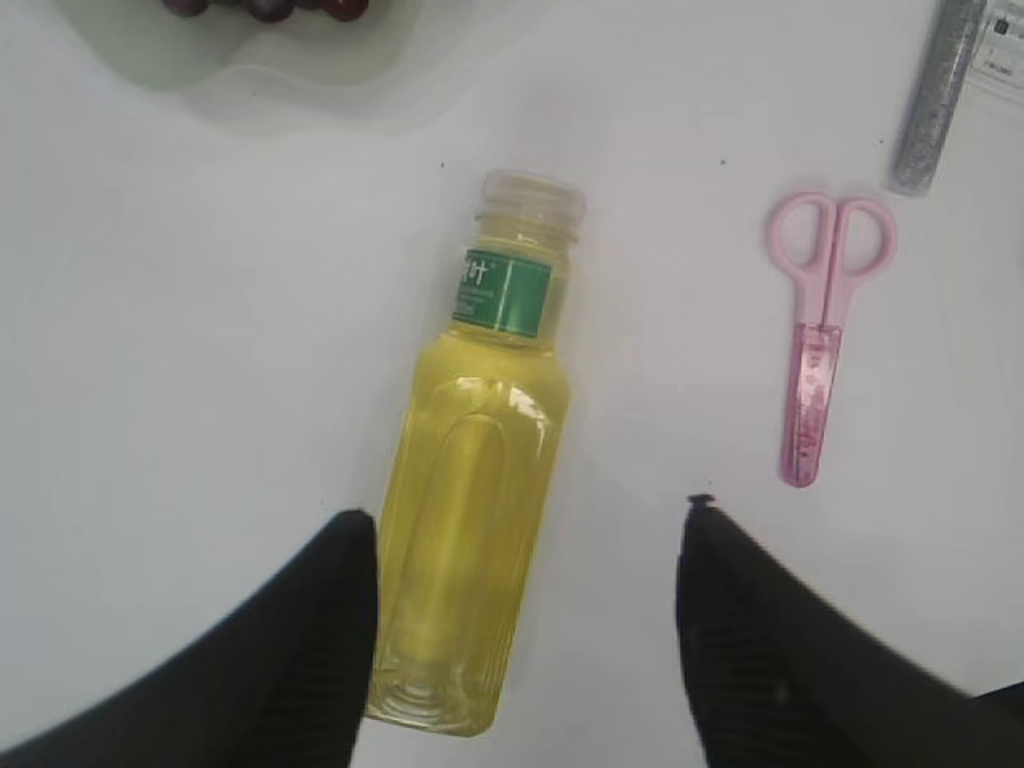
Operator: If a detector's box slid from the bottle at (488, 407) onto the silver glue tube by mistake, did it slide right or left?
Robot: right
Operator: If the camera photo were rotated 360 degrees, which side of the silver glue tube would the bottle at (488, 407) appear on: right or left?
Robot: left
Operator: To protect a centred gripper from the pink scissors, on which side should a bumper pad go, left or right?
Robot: right
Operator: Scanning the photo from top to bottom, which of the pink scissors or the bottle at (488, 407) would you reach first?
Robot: the pink scissors
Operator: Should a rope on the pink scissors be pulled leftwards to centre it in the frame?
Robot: yes
